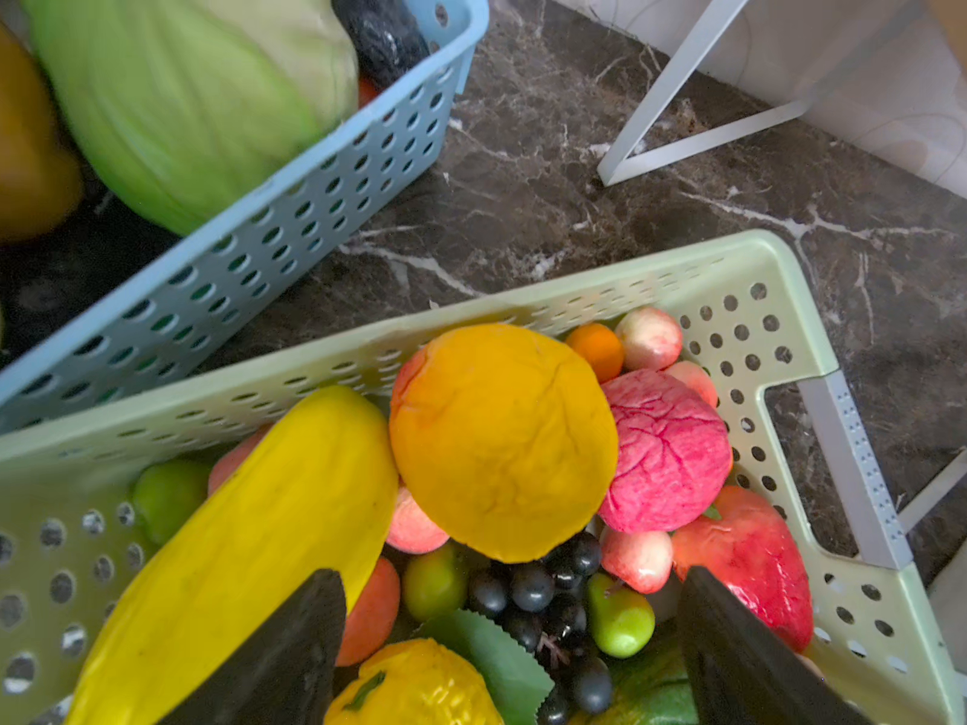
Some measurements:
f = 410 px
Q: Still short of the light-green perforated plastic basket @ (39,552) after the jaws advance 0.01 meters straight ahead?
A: Yes
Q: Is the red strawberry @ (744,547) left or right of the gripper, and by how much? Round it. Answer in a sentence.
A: Laterally, the red strawberry @ (744,547) lies away from the gripper tips by 0.11 meters to the right.
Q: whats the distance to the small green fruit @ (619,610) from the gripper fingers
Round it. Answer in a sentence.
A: The gap between the jaw tips and the small green fruit @ (619,610) is about 0.12 meters.
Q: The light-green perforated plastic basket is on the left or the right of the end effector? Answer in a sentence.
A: Compared with the jaws, the light-green perforated plastic basket is off to the left.
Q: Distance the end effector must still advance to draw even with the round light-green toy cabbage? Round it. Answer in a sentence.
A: Along the gripper's pointing direction, the round light-green toy cabbage lies ahead of the fingertips by 0.07 meters.
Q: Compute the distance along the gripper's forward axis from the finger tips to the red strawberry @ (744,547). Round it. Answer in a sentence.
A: The remaining forward travel before the fingers are even with the red strawberry @ (744,547) is 0.07 meters.
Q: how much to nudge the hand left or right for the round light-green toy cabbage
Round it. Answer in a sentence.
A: In the left-right direction, the round light-green toy cabbage is displaced from the claw by 0.08 meters to the left.
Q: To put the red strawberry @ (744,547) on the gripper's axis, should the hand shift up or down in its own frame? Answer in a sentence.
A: In the gripper's own frame, pointing straight at the red strawberry @ (744,547) requires the gripper to move down.
